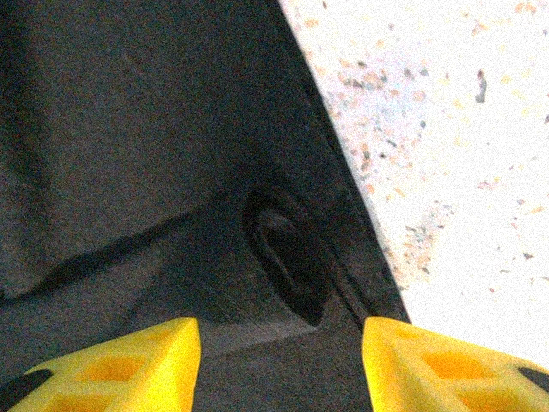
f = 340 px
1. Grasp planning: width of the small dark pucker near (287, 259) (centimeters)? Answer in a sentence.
The small dark pucker near (287, 259) is approximately 2.1 cm in width.
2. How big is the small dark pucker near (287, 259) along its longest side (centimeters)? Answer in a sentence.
A ruler laid along the small dark pucker near (287, 259) would read about 4.5 cm.
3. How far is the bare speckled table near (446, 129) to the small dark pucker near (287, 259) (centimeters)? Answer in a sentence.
Taking depth into account, the bare speckled table near (446, 129) and the small dark pucker near (287, 259) are 5.9 cm apart.
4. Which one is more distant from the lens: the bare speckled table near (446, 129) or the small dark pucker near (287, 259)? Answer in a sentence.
Of the bare speckled table near (446, 129) and the small dark pucker near (287, 259), the one sitting further away is the small dark pucker.
